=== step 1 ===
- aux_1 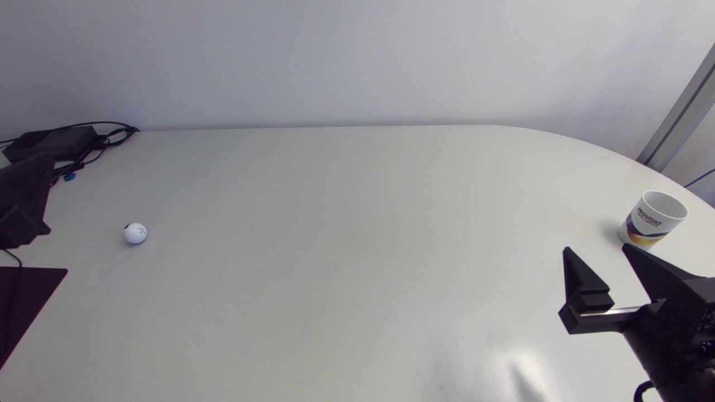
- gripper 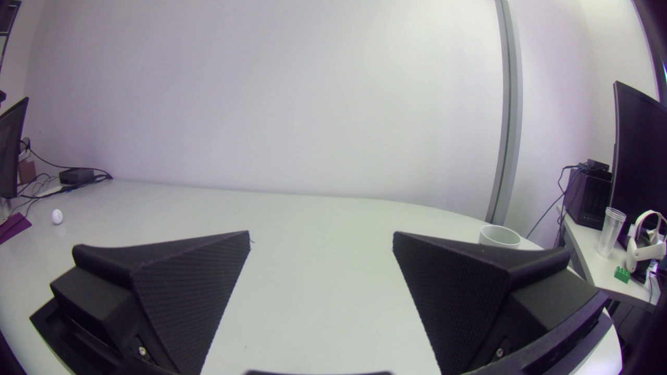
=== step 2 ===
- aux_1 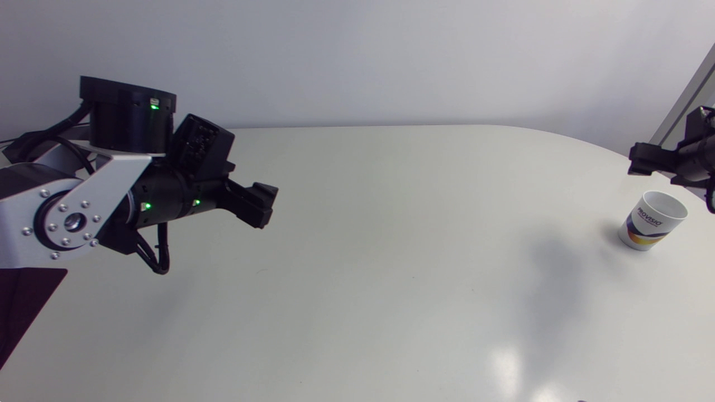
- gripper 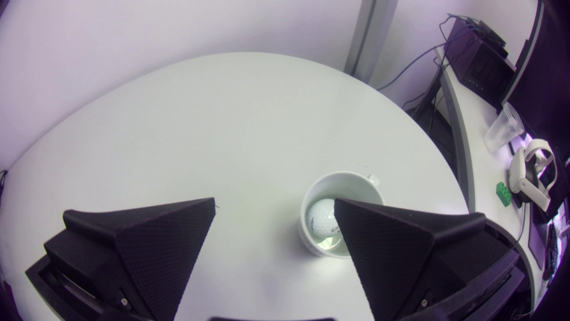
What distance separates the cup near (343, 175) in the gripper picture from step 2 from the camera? Approx. 187 mm
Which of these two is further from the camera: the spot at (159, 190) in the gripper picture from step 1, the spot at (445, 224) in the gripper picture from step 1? The spot at (159, 190) in the gripper picture from step 1
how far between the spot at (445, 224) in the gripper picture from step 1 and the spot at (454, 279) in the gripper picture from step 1 Approx. 612 mm
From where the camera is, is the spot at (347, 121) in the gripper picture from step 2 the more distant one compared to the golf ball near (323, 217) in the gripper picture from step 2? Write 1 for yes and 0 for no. 1
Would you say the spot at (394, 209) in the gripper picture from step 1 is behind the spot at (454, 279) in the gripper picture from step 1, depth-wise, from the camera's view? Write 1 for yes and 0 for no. 1
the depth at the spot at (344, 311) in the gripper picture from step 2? Approx. 188 mm
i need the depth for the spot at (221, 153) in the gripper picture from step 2 Approx. 309 mm
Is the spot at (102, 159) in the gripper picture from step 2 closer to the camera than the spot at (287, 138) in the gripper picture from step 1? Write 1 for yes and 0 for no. 1
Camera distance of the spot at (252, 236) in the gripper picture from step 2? Approx. 245 mm
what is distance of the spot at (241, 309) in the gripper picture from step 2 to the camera Approx. 192 mm
